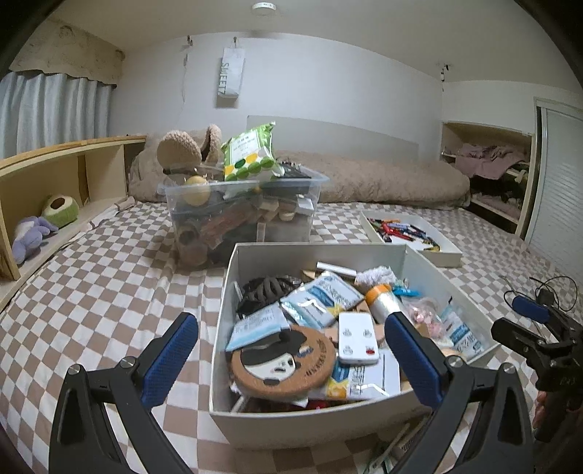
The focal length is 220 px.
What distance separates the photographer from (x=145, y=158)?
80.9cm

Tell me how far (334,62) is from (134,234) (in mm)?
1346

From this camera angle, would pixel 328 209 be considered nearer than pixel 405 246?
No

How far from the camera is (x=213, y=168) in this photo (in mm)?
404

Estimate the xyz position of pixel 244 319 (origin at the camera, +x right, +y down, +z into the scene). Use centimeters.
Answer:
(-5.5, 8.6, 26.3)

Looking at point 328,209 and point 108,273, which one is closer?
point 108,273

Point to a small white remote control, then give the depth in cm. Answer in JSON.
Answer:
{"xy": [358, 339], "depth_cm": 20.3}

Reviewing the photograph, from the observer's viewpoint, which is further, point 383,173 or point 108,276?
point 383,173

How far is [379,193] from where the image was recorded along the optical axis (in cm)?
98.8

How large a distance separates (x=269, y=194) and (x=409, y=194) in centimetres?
86.0

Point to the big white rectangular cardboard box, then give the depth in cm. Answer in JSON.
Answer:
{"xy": [310, 419], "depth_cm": 11.9}

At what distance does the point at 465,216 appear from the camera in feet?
3.26

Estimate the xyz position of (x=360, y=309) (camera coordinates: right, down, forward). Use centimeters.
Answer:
(9.1, 7.6, 27.0)

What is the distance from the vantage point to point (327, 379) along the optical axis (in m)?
0.16

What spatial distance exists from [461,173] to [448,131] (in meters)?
0.47

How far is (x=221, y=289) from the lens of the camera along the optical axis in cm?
42.0

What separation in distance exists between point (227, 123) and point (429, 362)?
1295mm

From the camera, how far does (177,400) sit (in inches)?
7.68

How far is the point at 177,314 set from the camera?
1.104 feet

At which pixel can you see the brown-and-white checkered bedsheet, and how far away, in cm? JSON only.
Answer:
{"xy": [109, 303], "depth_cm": 30.9}
